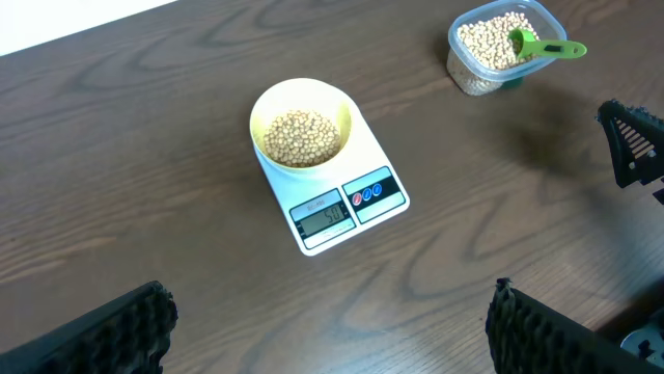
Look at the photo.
Tell me the sideways offset of the scale at [342, 195] relative to the end effector.
-> Right 1 centimeter
Project the fingertip-to-scale at [342, 195] vector onto the approach axis: how long is it?
(A) 122 centimeters
(B) 31 centimeters
(C) 61 centimeters
-> (B) 31 centimeters
Is the yellow bowl at [301, 94] less than 20 centimeters away from the gripper tips or not?
(A) Yes
(B) No
-> (B) No
